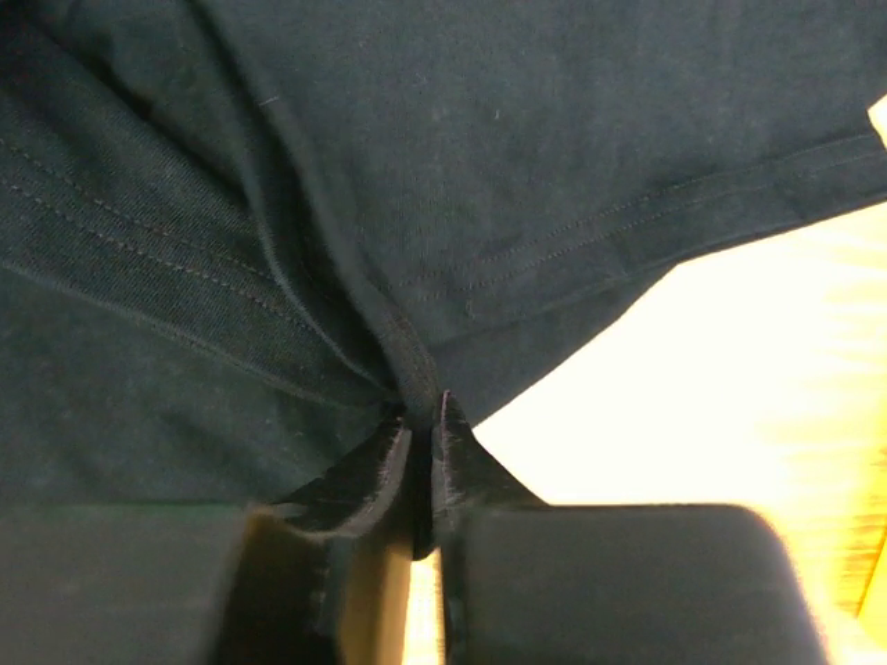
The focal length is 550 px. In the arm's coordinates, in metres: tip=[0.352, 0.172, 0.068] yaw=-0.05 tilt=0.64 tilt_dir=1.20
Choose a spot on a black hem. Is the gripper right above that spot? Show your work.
Black hem: at (596, 258)
Spot straight below the gripper: (410, 374)
Gap right in the image ~ 0.059 m
Gap up in the image ~ 0.035 m
Image right, in the arm's axes = (cos(yaw), sin(yaw)) = (cos(-0.05), sin(-0.05)) = (0.999, -0.050)
Image up, in the arm's axes = (-sin(yaw), cos(yaw)) = (0.050, 0.999)
Move = gap right * image right + gap up * image up = 0.059 * (0.999, -0.050) + 0.035 * (0.050, 0.999) = (0.061, 0.032) m
Goal = tip + move = (0.352, 0.172) + (0.061, 0.032) = (0.413, 0.204) m
Length of the move = sqrt(0.061**2 + 0.032**2) = 0.069 m
Lined up (within 0.02 m)? 0.069 >= 0.02, so no
